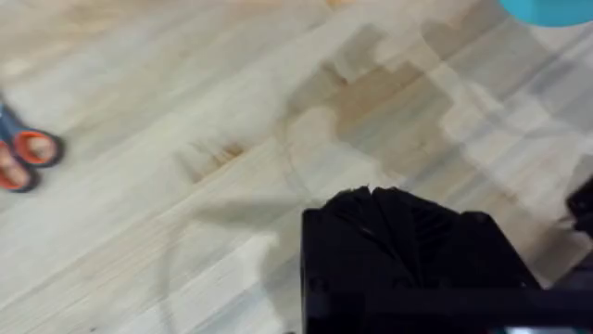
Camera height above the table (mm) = 415
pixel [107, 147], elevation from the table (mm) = 0
